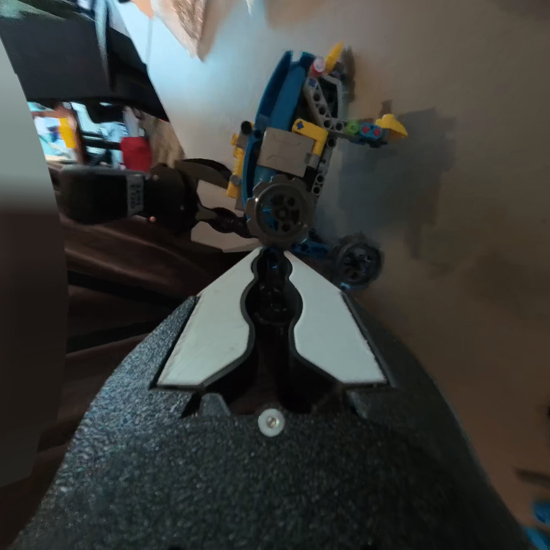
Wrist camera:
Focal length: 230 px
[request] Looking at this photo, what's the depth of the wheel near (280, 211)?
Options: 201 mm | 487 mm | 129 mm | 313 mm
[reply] 129 mm
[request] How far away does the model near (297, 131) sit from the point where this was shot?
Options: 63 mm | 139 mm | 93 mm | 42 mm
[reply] 139 mm
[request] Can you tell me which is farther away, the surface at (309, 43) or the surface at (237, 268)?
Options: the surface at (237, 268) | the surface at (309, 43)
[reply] the surface at (309, 43)
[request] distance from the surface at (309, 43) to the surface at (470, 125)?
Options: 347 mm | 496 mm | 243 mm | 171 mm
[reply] 171 mm
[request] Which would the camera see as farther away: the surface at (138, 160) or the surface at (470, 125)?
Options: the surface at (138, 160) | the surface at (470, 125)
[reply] the surface at (138, 160)
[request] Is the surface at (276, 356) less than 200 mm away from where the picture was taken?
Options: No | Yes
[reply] No
